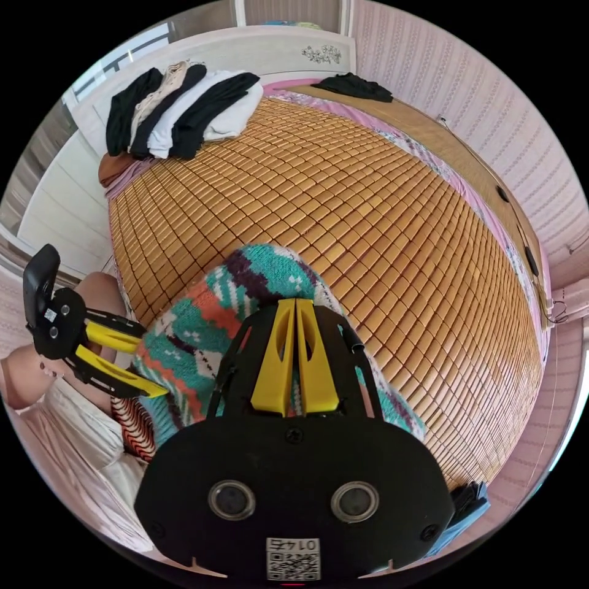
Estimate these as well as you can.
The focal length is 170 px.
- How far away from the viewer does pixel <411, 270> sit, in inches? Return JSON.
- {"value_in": 10.5}
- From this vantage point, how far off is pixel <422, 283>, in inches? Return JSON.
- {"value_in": 10.3}
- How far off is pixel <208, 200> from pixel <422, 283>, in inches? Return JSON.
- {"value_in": 17.4}
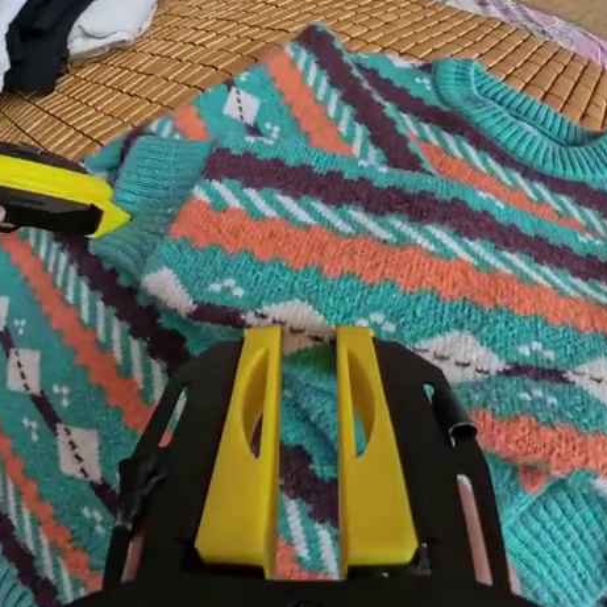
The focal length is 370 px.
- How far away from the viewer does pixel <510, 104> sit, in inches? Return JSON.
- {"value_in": 12.0}
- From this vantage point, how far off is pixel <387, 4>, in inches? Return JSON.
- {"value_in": 18.6}
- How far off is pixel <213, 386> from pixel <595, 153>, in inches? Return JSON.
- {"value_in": 14.3}
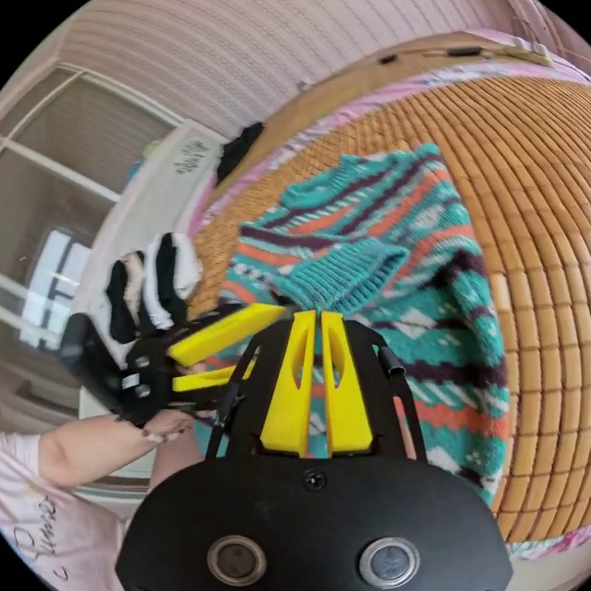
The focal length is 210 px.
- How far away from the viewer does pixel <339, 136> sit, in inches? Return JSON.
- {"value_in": 19.9}
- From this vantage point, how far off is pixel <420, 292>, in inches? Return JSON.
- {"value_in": 7.9}
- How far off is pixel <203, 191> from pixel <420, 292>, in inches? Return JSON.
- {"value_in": 64.1}
